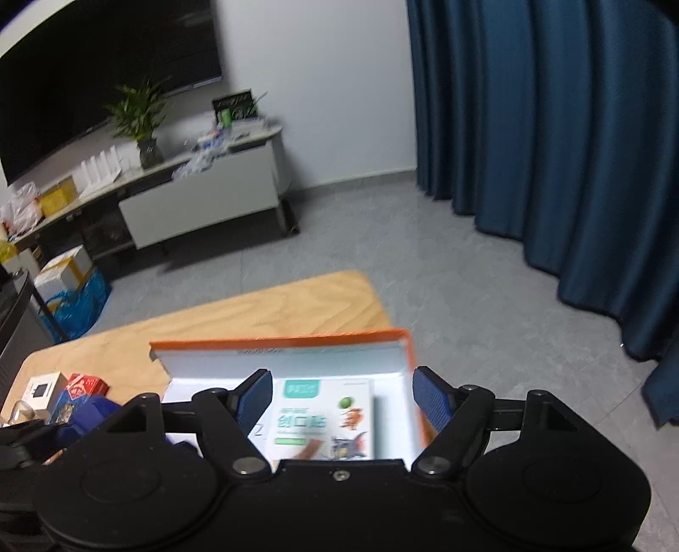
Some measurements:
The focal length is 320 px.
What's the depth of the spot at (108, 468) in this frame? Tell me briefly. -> The range from the camera to the spot at (108, 468) is 1.7 inches.
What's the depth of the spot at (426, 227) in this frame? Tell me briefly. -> The range from the camera to the spot at (426, 227) is 46.8 inches.
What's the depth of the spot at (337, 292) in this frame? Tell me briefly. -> The range from the camera to the spot at (337, 292) is 13.3 inches.
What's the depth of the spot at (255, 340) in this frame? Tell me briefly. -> The range from the camera to the spot at (255, 340) is 9.0 inches.
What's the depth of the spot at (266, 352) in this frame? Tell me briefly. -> The range from the camera to the spot at (266, 352) is 9.1 inches.
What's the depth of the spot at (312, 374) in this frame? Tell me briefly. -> The range from the camera to the spot at (312, 374) is 9.2 inches.
